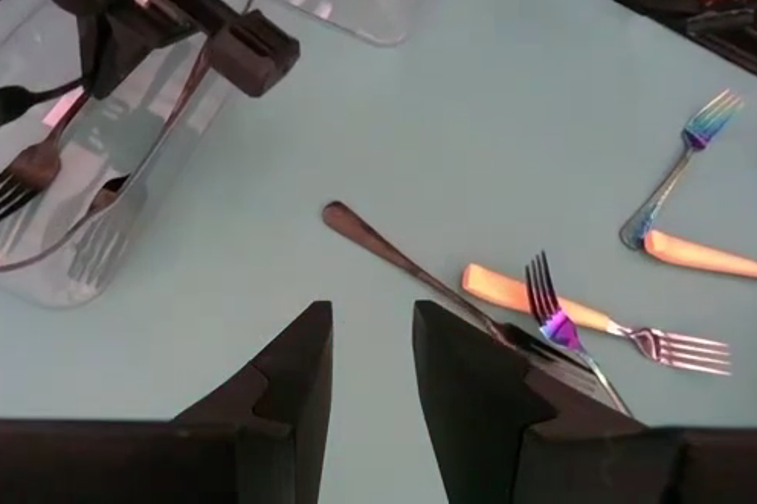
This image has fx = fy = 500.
whats the distance to the black utensil @ (420, 266) from the gripper fingers
A rough figure will do. approx 24 cm
